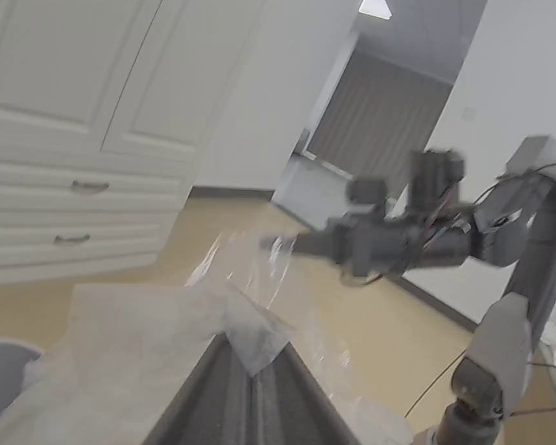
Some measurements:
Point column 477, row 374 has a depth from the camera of 0.39 meters.
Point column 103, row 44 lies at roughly 0.63 meters from the camera.
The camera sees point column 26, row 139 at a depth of 0.62 meters.
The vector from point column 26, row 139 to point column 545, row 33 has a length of 2.85 meters.
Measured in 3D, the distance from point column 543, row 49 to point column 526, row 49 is 0.12 meters.
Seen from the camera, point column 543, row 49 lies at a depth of 1.74 meters.
